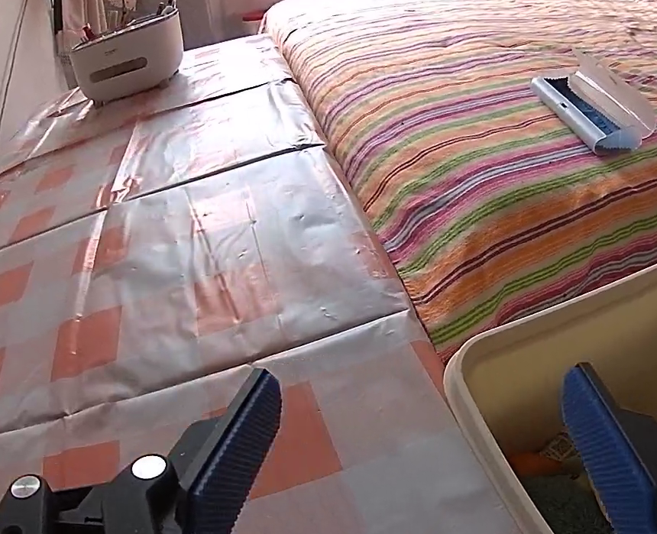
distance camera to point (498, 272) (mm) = 308
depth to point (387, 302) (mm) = 274
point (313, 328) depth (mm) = 268
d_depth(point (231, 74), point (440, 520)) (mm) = 546
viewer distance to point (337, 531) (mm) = 175
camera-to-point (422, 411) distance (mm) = 213
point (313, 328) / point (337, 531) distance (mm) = 120
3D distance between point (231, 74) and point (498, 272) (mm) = 589
